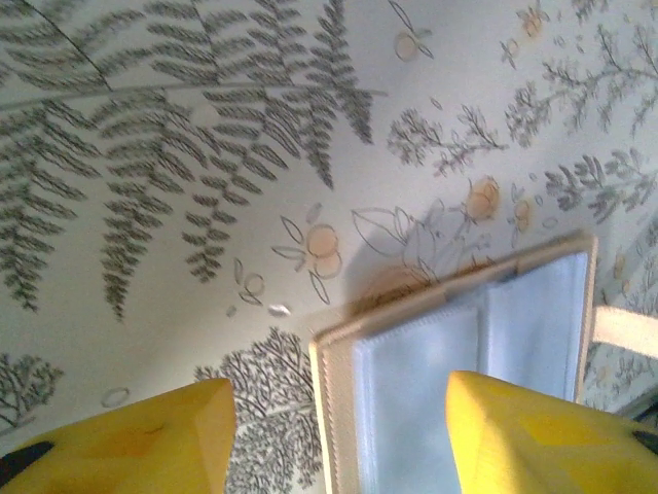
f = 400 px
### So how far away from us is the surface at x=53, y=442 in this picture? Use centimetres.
approximately 6 centimetres

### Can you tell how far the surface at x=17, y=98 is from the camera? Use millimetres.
approximately 82 millimetres

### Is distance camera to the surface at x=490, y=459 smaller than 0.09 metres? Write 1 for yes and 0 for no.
1

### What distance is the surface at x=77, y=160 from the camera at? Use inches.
approximately 3 inches

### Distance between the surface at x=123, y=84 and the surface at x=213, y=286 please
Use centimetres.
approximately 5 centimetres

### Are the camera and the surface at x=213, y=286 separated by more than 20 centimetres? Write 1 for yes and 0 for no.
0

